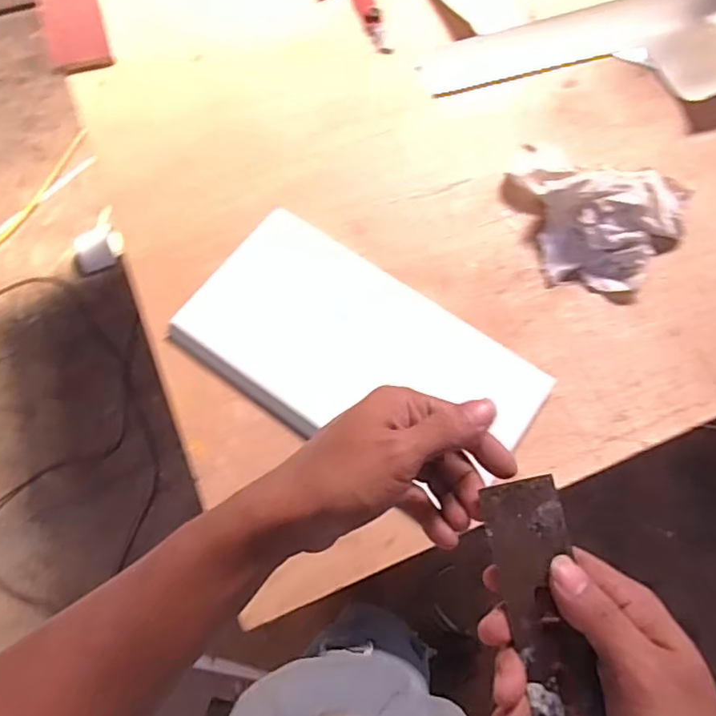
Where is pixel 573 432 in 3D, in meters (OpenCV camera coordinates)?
(0.228, 0.080, 0.630)

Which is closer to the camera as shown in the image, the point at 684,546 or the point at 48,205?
the point at 684,546

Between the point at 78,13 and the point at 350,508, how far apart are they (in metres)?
0.916

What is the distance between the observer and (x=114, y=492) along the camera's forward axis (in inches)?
56.43

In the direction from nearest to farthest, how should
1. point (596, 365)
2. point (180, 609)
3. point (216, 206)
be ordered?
point (180, 609), point (596, 365), point (216, 206)

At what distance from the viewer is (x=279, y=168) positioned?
805mm

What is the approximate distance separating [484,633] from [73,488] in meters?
1.352

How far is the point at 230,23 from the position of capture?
3.010 ft

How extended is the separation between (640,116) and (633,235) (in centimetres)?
24.5

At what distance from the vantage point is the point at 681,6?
3.030 ft

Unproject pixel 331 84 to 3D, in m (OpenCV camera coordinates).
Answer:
(-0.039, -0.399, 0.863)

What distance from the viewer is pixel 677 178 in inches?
29.83

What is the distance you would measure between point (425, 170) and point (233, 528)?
0.626m

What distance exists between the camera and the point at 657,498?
152.5cm

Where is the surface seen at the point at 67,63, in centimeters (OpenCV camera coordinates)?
(-41.2, -41.7, 83.7)

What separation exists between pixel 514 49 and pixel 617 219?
0.334 meters

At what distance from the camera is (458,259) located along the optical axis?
2.379 ft

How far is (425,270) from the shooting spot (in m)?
0.714

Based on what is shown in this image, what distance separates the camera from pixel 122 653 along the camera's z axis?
11.14 inches

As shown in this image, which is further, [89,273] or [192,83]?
[89,273]

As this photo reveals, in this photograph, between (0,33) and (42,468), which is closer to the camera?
(42,468)

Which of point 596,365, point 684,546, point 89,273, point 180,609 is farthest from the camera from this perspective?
point 89,273

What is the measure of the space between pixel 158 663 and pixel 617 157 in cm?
78.7
